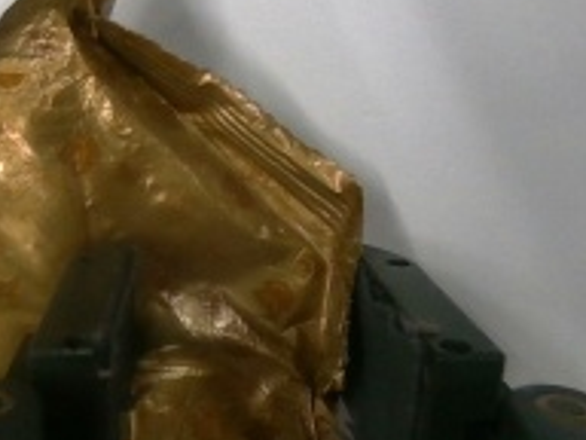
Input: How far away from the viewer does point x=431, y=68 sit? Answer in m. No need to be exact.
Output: 0.12 m.
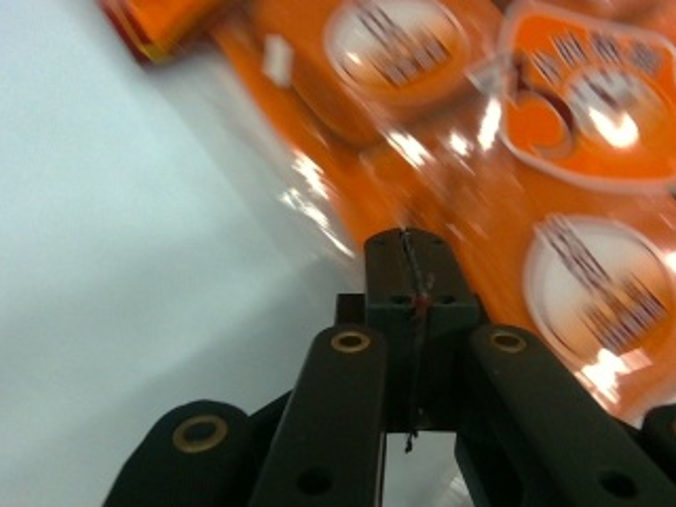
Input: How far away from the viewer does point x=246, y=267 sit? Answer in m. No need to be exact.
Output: 0.12 m.
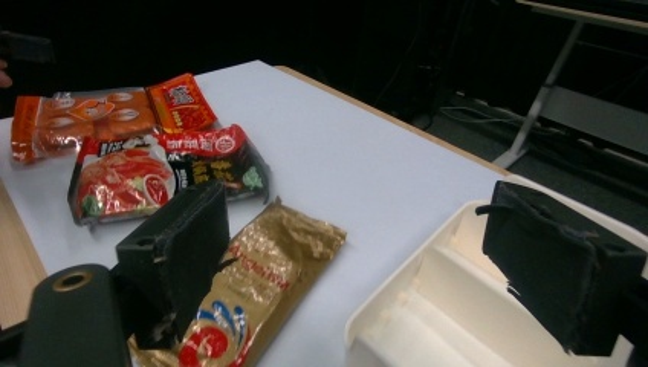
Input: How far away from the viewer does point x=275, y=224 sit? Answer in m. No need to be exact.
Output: 0.33 m.
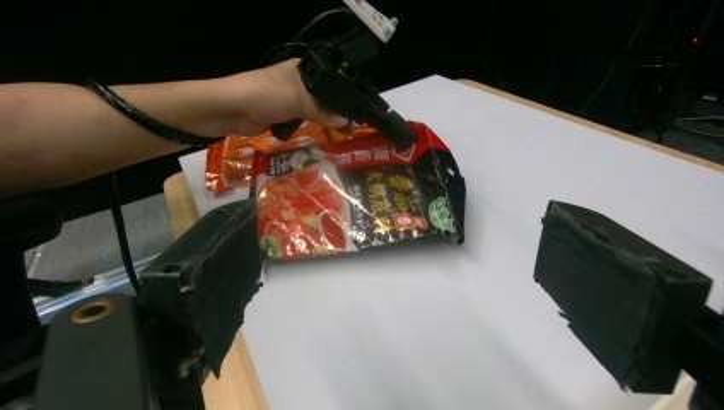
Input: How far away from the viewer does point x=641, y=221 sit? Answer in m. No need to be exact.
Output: 0.35 m.
